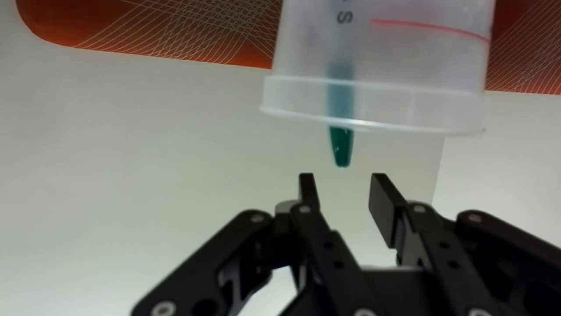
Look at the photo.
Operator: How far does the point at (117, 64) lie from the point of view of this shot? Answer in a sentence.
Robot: It's 83.9 cm away.
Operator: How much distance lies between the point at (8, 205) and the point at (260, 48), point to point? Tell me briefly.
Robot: Just about 78.9 cm.
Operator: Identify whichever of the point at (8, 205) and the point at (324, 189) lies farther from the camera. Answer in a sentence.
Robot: The point at (324, 189) is the farther one.
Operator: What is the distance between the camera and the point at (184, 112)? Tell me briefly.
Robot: Estimated at 92.9 cm.
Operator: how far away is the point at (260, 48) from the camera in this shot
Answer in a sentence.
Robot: I'd say 82.8 cm.
